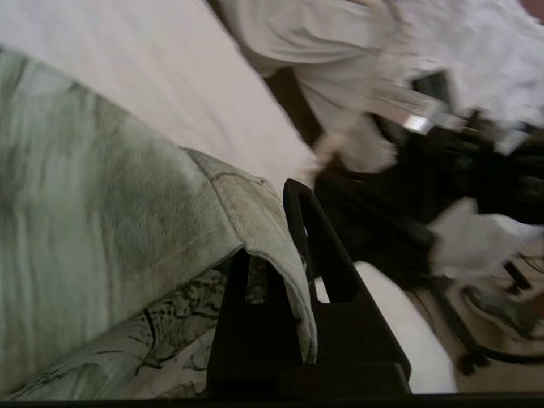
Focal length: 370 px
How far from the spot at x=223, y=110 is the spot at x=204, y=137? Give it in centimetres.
roughly 6.7 centimetres
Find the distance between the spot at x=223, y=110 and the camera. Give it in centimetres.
roughly 56.6 centimetres
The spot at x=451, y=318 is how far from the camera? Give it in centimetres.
roughly 163.2 centimetres
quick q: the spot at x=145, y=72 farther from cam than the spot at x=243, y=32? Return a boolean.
false
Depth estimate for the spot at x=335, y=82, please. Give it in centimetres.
roughly 104.1 centimetres
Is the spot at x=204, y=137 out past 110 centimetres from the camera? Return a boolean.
false
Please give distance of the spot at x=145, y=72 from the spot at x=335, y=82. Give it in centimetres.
roughly 64.6 centimetres
